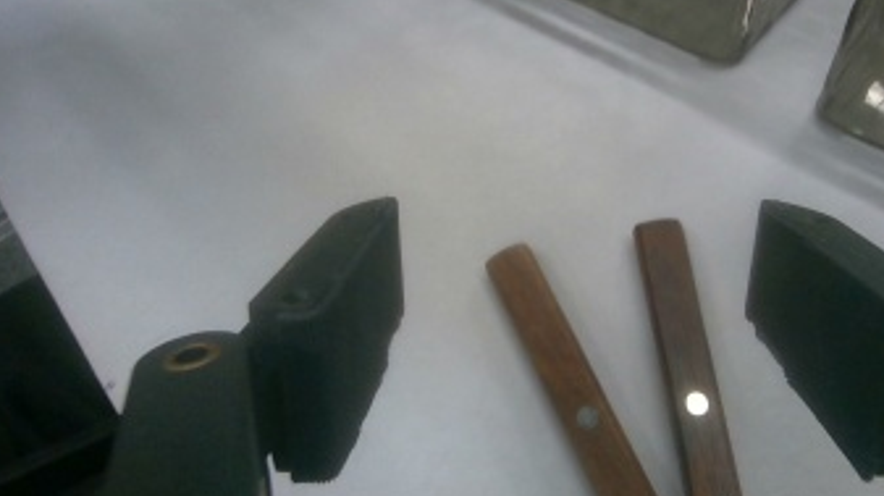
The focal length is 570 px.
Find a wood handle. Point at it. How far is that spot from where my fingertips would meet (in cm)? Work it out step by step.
Where the fingertips would meet: pixel (569, 230), depth ≈ 11.2 cm
Wood handle: pixel (591, 426), depth ≈ 15.3 cm
Ahead = object depth - fingertip depth = 15.3 - 11.2 = 4.1 cm
Right of the fingertips ≈ 0.9 cm
Down from the fingertips ≈ 5.5 cm
Straight-line distance = √(ahead² + right² + down²) = √(4.1² + 0.9² + 5.5²) = 6.9 cm
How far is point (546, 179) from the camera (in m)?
0.218
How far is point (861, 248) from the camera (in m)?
0.082
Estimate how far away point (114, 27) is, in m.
0.315
